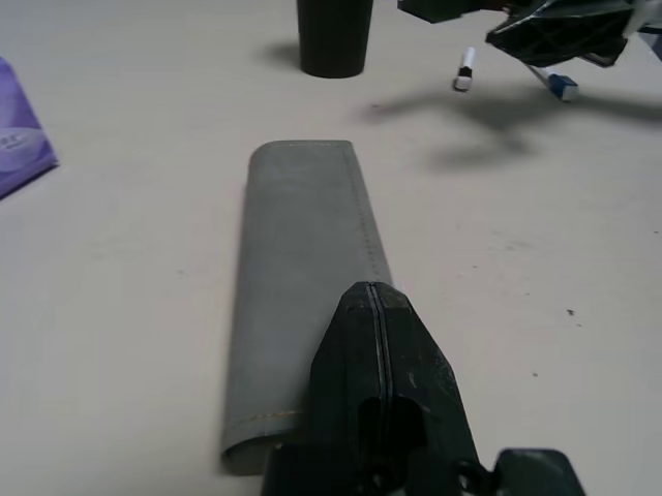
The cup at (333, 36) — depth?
0.331 meters

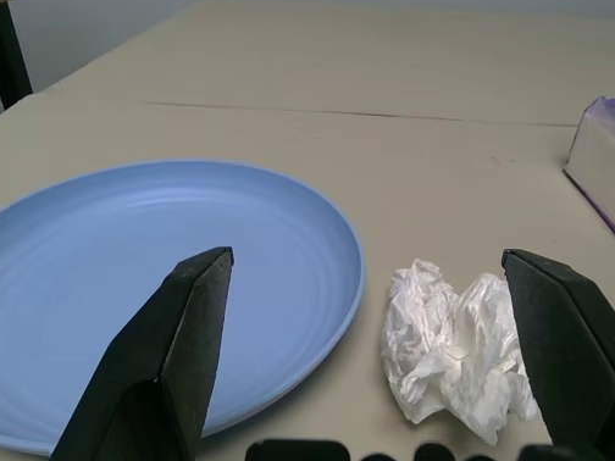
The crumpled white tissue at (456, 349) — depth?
0.174 meters

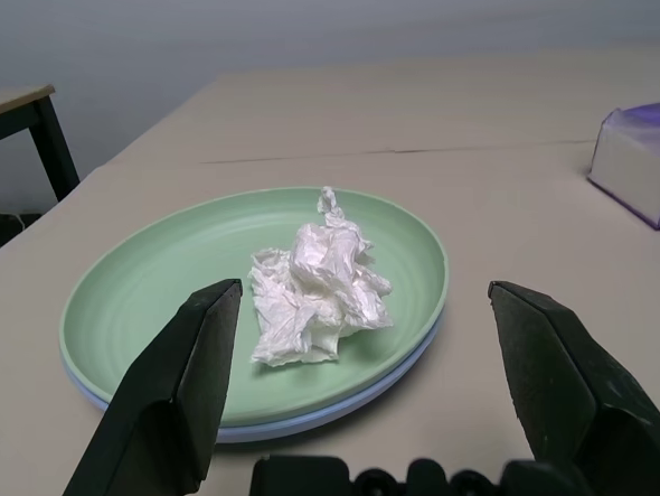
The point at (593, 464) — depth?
0.078 meters

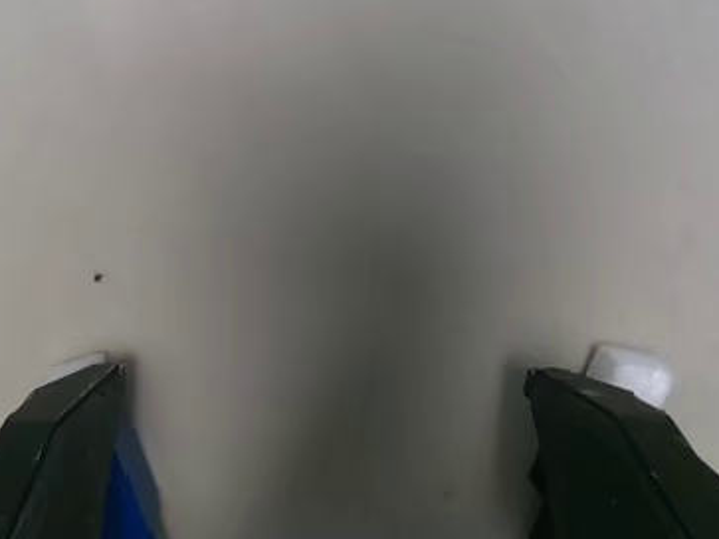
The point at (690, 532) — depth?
0.086 meters

